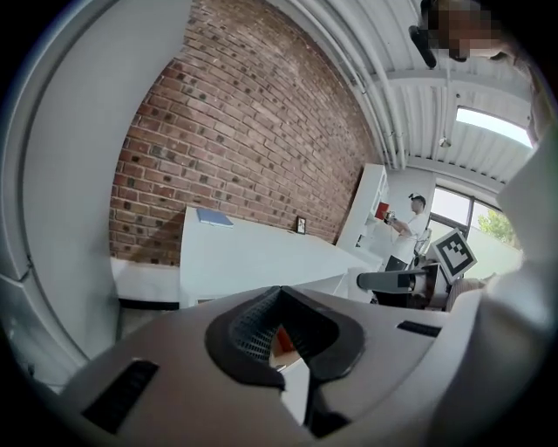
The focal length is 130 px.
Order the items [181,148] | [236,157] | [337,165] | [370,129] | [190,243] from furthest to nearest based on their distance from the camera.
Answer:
[370,129]
[337,165]
[236,157]
[181,148]
[190,243]

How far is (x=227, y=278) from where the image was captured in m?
0.249

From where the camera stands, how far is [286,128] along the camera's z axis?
0.801 metres

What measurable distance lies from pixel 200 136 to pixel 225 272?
0.688 meters

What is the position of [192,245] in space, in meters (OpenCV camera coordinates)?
(-0.219, 0.053, 0.306)

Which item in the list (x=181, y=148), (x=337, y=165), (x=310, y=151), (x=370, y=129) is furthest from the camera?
(x=370, y=129)

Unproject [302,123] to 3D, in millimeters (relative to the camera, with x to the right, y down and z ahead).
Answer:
(190, -772, 849)

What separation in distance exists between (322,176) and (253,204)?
0.730m

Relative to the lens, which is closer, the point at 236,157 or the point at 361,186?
the point at 236,157

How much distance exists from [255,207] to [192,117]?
25.45 inches

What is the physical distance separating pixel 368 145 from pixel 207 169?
2.114m

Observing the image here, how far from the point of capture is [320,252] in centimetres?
77.2

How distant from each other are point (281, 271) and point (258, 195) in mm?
618

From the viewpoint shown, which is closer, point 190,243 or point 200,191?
point 190,243

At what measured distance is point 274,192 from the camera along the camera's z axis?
933 millimetres

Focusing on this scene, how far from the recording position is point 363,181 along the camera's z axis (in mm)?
1520

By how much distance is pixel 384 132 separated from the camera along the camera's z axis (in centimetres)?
139.6

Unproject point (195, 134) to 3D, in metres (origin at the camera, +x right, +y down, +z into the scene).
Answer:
(-0.412, -0.464, 0.531)

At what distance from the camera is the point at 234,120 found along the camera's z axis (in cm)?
60.9

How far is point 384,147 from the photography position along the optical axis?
5.395 feet

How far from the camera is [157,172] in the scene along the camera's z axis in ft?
1.612

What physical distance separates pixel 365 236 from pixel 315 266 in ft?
6.506

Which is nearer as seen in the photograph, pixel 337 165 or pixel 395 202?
pixel 337 165
